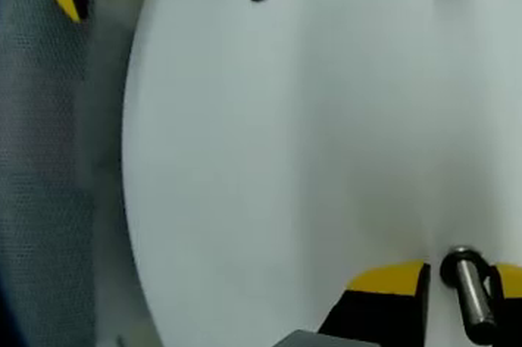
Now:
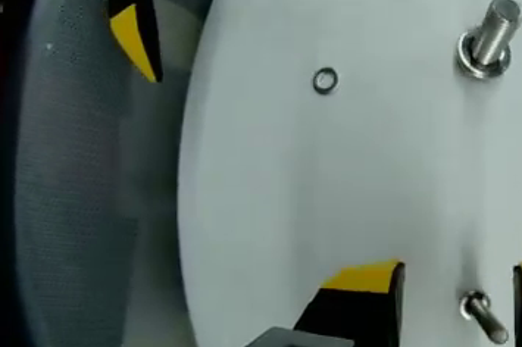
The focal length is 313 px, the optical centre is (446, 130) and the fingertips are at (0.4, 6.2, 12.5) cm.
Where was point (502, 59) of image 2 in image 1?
out of view
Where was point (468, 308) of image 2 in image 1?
[449, 273]
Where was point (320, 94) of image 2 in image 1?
[257, 2]
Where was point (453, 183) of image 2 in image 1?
[426, 90]
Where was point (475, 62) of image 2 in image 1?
out of view
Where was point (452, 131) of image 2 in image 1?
[420, 21]
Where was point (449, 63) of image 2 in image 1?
out of view
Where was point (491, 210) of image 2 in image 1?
[486, 127]
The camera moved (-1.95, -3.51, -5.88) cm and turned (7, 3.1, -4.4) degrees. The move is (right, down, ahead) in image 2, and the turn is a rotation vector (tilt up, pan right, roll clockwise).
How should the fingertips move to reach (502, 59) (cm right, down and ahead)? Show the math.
In image 1: out of view, so can't triangulate
Depth by eye ≈ 20.0 cm
Right of the camera ≈ 3.7 cm
Down from the camera ≈ -4.7 cm
Offset = (right, down, depth) − fingertips = (3.7, -4.7, 20.0) − (0.4, 6.2, 12.5) = (3.3, -10.9, 7.5) cm
Between the fingers? no
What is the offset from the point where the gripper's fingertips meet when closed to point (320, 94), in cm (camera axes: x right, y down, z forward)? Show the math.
In image 1: (257, 2)
Lens distortion: too large to triangulate
Depth by eye ≈ 19.5 cm
Right of the camera ≈ -8.4 cm
Down from the camera ≈ -2.4 cm
Offset = (right, down, depth) − fingertips = (-8.4, -2.4, 19.5) − (0.4, 6.2, 12.5) = (-8.8, -8.6, 7.0) cm
Between the fingers? no
